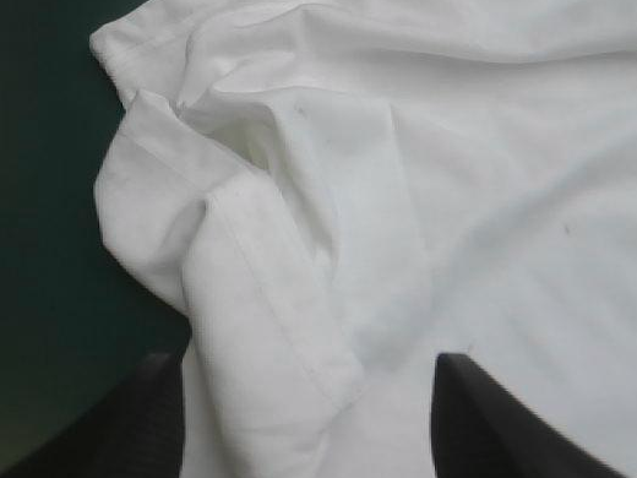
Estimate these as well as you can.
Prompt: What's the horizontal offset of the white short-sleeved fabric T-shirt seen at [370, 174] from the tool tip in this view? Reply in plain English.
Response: The arm's lateral step to align the jaws with the white short-sleeved fabric T-shirt seen at [370, 174] is 0.031 meters right.

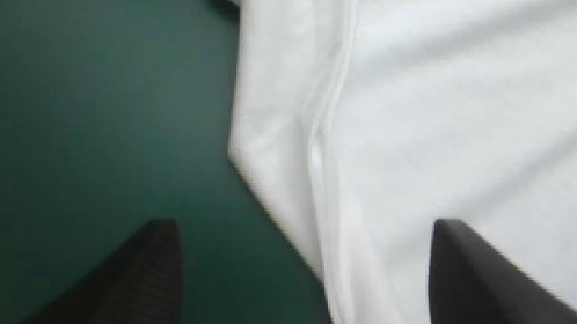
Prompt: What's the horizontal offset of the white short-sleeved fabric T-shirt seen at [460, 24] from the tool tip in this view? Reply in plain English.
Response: The arm's lateral step to align the jaws with the white short-sleeved fabric T-shirt seen at [460, 24] is 0.068 meters right.

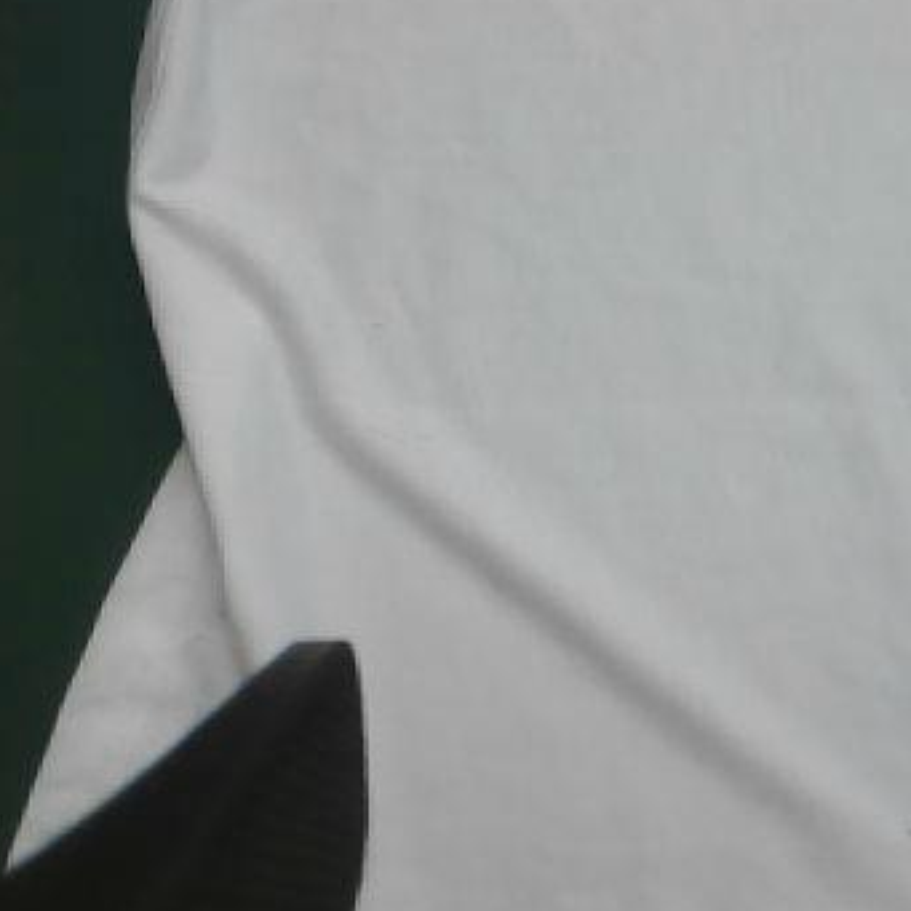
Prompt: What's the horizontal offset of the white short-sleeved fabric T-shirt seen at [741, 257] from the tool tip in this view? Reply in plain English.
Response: The arm's lateral step to align the jaws with the white short-sleeved fabric T-shirt seen at [741, 257] is 0.028 meters right.

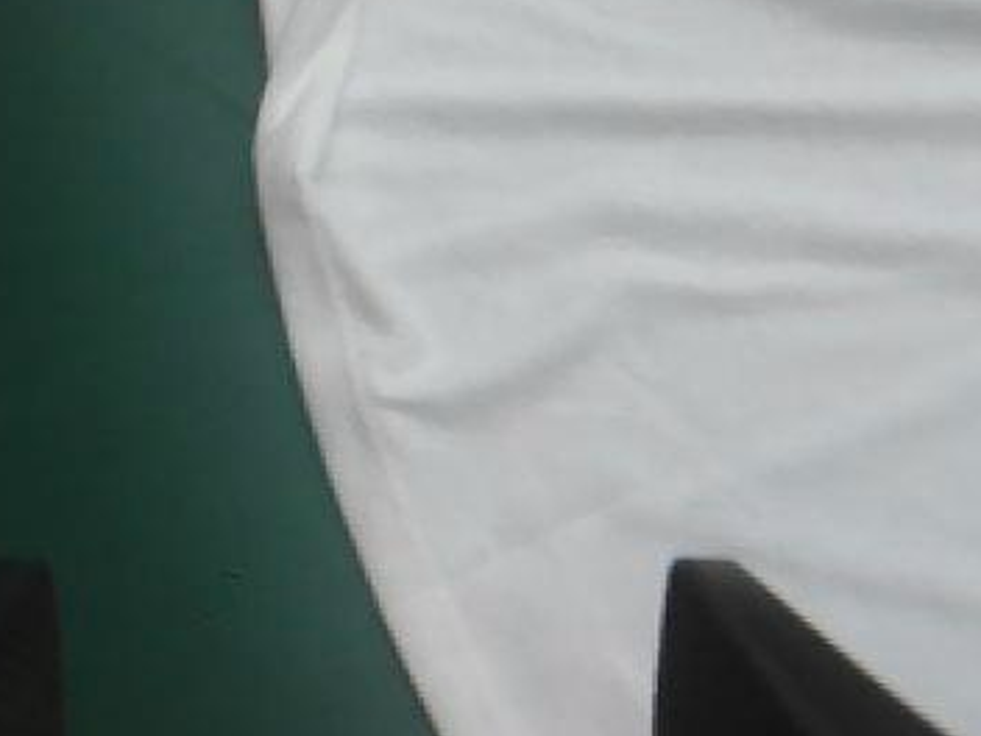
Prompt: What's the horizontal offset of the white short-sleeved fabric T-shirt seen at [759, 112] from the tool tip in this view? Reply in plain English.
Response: The arm's lateral step to align the jaws with the white short-sleeved fabric T-shirt seen at [759, 112] is 0.136 meters right.

